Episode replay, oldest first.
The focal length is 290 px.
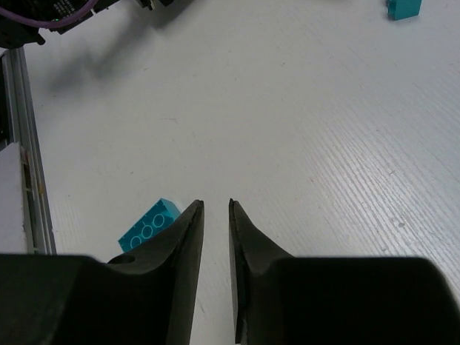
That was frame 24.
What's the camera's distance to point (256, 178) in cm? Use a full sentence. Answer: Measured from the camera, point (256, 178) is 27.4 cm away.
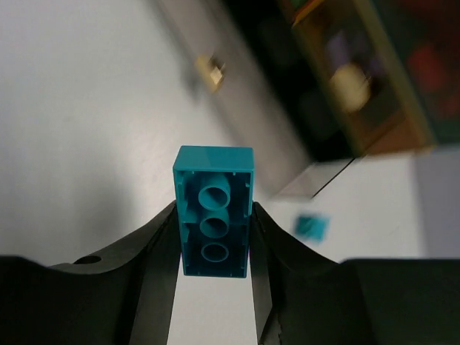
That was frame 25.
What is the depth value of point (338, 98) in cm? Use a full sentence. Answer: From the lens, point (338, 98) is about 28.7 cm away.
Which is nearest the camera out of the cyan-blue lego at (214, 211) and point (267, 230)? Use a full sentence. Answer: Checking the cyan-blue lego at (214, 211) against point (267, 230), the one with less depth is point (267, 230).
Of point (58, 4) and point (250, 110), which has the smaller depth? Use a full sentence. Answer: Of point (58, 4) and point (250, 110), the lower depth value goes to point (58, 4).
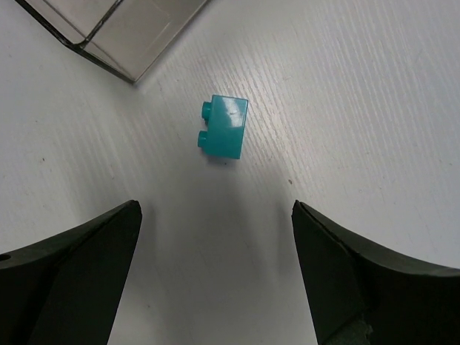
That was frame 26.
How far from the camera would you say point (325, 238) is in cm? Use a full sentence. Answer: The distance between the camera and point (325, 238) comes out to 10.1 cm.
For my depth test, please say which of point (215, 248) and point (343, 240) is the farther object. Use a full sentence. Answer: In this photo, of point (215, 248) and point (343, 240), the more distant one is point (215, 248).
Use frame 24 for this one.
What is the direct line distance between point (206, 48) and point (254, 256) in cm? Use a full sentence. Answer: Point (254, 256) lies at a distance from point (206, 48) of about 32.2 cm.
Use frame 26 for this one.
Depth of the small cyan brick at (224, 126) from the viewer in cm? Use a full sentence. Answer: The estimated depth of the small cyan brick at (224, 126) from the camera is 15.1 cm.
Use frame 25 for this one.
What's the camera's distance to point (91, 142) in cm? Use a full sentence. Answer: The estimated depth of point (91, 142) from the camera is 27.9 cm.
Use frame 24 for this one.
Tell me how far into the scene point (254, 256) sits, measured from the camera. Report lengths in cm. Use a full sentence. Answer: Point (254, 256) is at a depth of 8.2 cm.
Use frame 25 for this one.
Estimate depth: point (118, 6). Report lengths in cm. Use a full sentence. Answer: The camera is separated from point (118, 6) by 29.9 cm.
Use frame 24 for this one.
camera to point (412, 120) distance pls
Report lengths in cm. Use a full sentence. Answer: The distance between the lens and point (412, 120) is 23.5 cm.
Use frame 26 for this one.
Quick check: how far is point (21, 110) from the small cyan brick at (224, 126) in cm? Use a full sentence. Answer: The real-world distance between point (21, 110) and the small cyan brick at (224, 126) is approximately 13.2 cm.
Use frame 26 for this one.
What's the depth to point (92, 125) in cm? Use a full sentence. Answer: Seen from the camera, point (92, 125) lies at a depth of 18.1 cm.
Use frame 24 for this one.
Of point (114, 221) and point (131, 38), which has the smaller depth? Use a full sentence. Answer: The nearer to the camera, of point (114, 221) and point (131, 38), is point (114, 221).
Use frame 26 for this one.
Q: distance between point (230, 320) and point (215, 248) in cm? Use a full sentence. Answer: Point (230, 320) and point (215, 248) are 5.1 cm apart.
